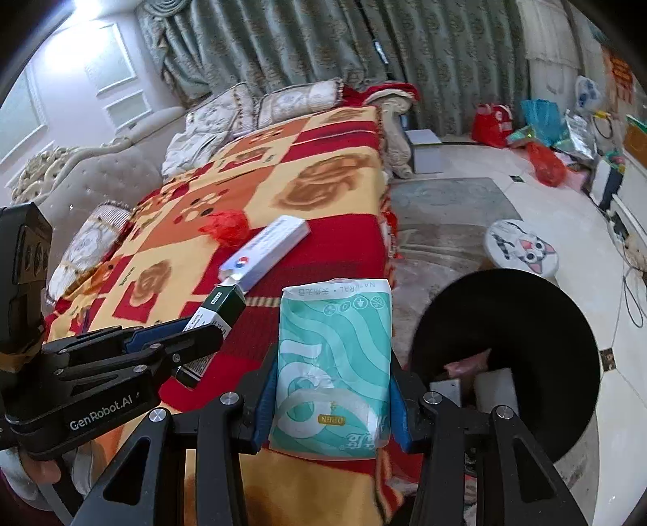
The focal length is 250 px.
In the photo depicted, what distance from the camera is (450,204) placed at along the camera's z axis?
3.340 ft

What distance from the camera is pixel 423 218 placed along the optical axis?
3.278 ft

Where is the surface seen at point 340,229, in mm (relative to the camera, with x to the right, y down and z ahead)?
(18, -71, 297)

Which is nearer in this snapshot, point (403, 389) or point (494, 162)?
point (403, 389)

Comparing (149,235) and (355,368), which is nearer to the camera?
(355,368)

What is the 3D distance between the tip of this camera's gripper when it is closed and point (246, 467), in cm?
12.0

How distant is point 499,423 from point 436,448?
1.02 inches

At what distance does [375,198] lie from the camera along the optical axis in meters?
0.333

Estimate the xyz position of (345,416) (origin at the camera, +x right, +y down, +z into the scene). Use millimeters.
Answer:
(7, 47, 84)

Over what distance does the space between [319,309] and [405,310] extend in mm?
694

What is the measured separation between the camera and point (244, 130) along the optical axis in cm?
150.5

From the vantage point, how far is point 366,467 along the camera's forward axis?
137 mm

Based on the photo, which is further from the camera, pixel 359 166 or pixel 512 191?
pixel 512 191

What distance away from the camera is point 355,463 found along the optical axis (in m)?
0.139

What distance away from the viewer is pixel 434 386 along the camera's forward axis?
0.969 feet

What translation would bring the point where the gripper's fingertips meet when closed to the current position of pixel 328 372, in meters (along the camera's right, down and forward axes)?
(0.000, -0.004, -0.035)

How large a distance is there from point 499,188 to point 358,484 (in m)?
1.437

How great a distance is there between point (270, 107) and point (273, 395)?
6.178 ft

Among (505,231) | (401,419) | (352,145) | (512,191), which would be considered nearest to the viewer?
(401,419)

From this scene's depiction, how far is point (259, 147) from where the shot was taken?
0.718 meters

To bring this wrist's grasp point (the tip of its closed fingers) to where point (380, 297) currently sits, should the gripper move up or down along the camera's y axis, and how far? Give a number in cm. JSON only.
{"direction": "up", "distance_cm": 3.2}

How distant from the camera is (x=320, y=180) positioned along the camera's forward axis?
1.319 ft

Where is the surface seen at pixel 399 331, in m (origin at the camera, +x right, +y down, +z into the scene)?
(0.221, 0.131, 0.719)

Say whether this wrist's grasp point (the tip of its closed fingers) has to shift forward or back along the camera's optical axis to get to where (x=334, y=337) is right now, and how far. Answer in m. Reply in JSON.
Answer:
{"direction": "back", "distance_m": 0.027}

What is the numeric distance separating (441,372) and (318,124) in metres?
0.807

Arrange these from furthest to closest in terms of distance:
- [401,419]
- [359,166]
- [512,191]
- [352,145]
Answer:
[512,191]
[352,145]
[359,166]
[401,419]

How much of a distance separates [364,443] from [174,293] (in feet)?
1.088
